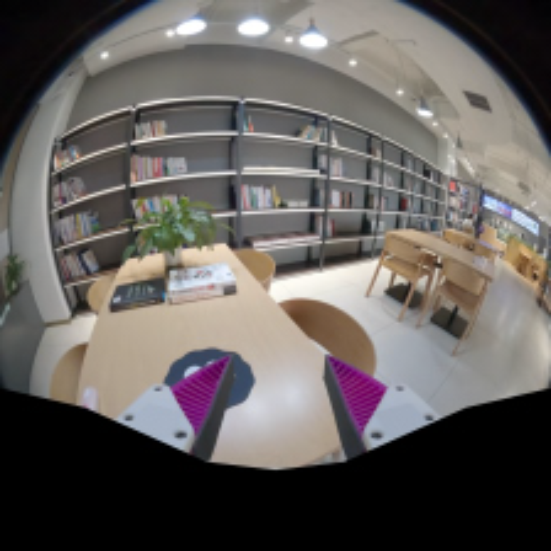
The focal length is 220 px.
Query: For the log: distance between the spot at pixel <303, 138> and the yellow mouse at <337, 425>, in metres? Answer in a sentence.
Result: I don't see any yellow mouse in this image.
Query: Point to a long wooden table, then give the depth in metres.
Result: <161, 357>, 0.49 m
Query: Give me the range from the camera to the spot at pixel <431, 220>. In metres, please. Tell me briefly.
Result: Close to 4.28 m.
